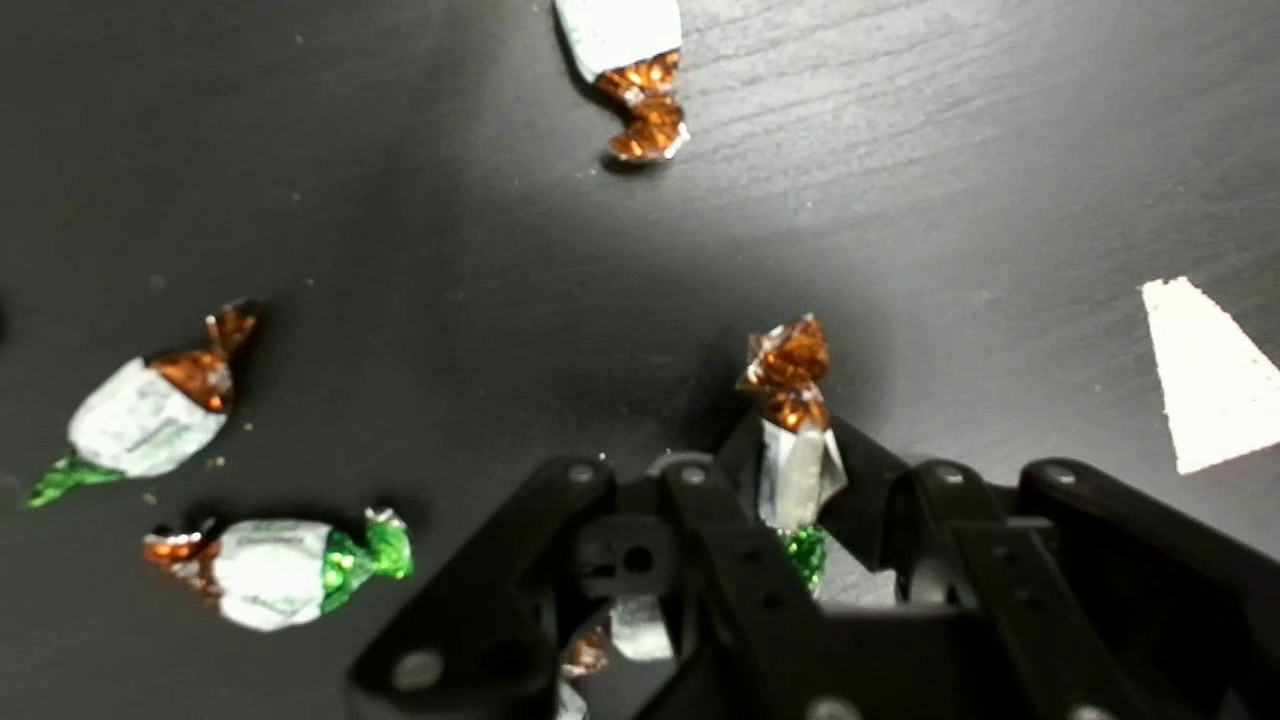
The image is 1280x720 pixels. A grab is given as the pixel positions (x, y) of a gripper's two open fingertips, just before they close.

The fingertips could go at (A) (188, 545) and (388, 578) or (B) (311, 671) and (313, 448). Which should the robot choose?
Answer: B

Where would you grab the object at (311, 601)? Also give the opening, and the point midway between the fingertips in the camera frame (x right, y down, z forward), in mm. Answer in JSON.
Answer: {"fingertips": [[280, 469], [299, 651]], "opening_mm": 43, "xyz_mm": [-79, 45, 163]}

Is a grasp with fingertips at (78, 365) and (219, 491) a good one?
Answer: Yes

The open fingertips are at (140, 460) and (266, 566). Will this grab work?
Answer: No

